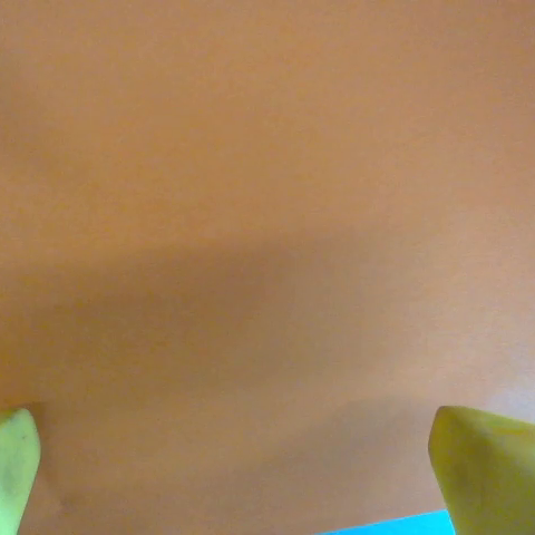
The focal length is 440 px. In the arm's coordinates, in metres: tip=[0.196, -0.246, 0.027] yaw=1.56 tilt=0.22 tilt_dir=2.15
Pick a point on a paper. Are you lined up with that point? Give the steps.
Paper: pixel (225, 223)
Going straight down, the gripper lands at: (221, 390)
Error right in the image: about 0.002 m
Error up in the image: about 0.042 m
Image right, in the arm's axes = (cos(yaw), sin(yaw)) = (cos(1.56), sin(1.56)) = (0.011, 1.000)
Image up, in the arm's axes = (-sin(yaw), cos(yaw)) = (-1.000, 0.011)
Move = error right * image right + error up * image up = 0.002 * (0.011, 1.000) + 0.042 * (-1.000, 0.011) = (-0.042, 0.002) m
Target = tip + move = (0.196, -0.246) + (-0.042, 0.002) = (0.154, -0.244) m
Distance to move = sqrt((-0.042)^2 + 0.002^2) = 0.042 m
Lined up (within 0.02 m)? 0.042 >= 0.02, so no
